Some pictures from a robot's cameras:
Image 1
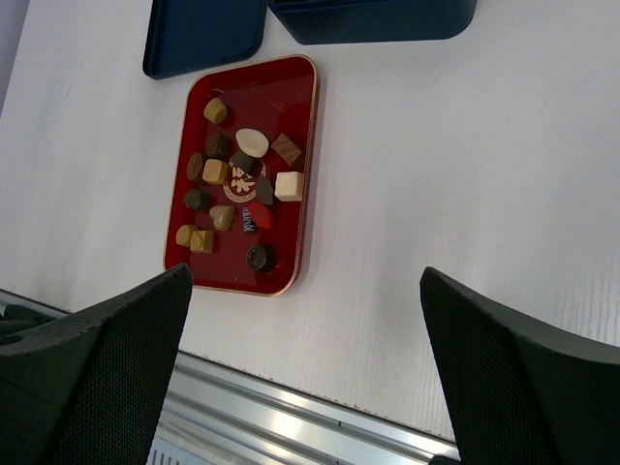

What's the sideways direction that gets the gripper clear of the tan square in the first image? right
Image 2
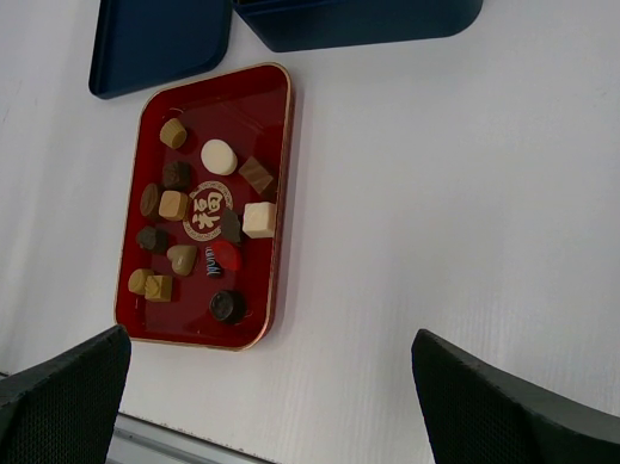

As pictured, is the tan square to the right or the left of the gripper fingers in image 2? left
